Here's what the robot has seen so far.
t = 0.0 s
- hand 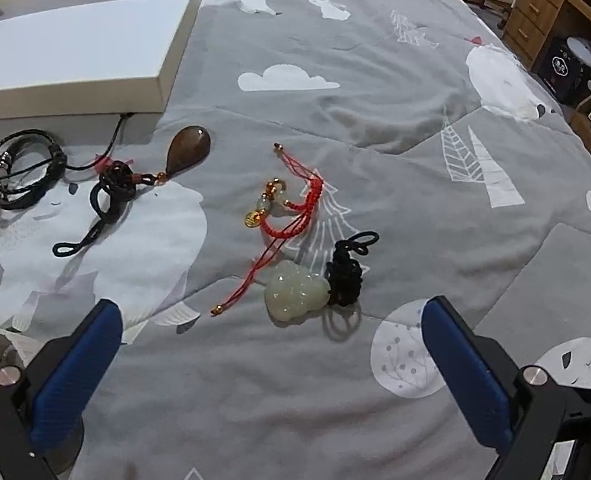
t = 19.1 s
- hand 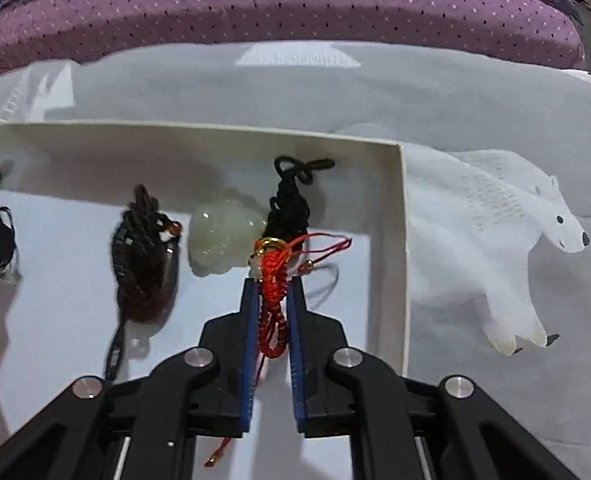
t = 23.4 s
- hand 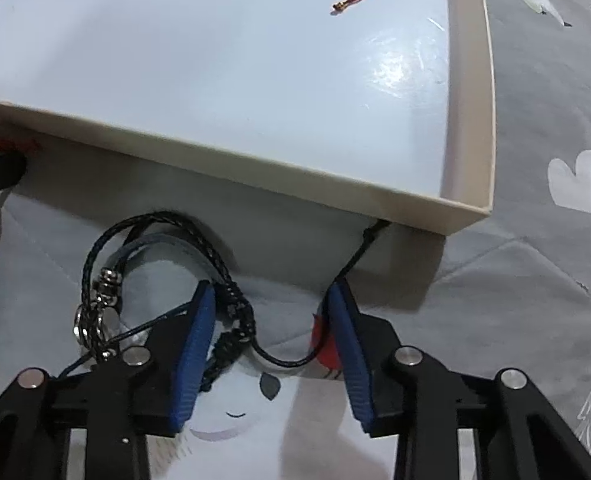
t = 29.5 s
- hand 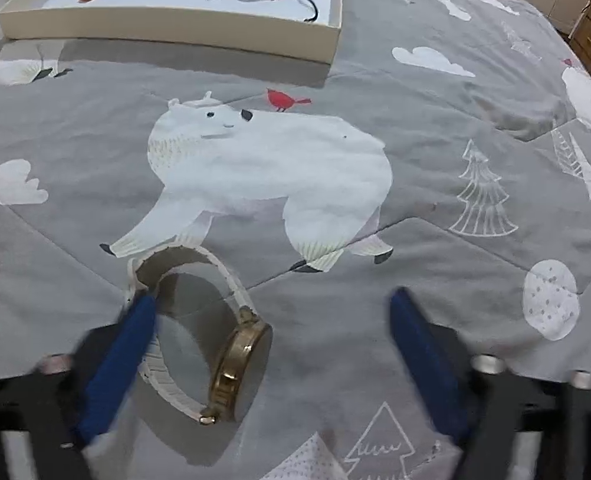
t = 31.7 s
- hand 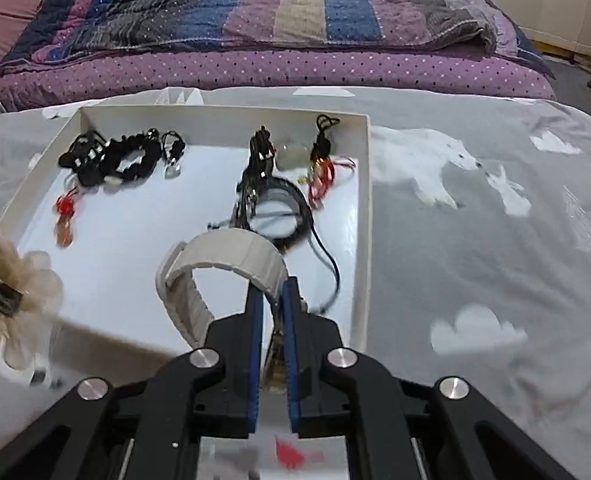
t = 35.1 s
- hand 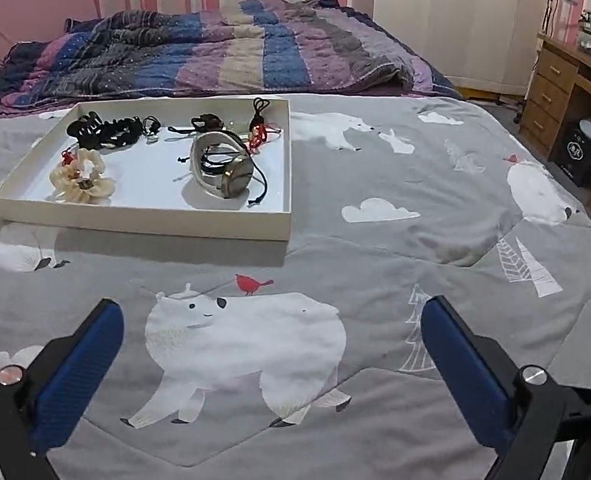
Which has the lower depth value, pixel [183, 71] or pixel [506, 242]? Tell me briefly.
Pixel [506, 242], it seems.
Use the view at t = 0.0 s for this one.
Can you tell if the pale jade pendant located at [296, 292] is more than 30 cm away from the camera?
no
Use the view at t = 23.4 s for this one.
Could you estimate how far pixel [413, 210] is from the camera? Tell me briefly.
Close to 11.3 cm.
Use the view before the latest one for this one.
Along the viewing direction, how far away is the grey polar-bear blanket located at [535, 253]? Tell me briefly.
Somewhere near 27.0 cm.
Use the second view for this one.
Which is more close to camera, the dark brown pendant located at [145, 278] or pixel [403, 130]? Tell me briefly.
It's the dark brown pendant located at [145, 278].
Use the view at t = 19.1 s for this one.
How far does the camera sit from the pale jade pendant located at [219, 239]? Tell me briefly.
Roughly 14.7 cm.
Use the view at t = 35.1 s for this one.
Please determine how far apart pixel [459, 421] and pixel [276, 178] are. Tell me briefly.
They're about 29.8 cm apart.
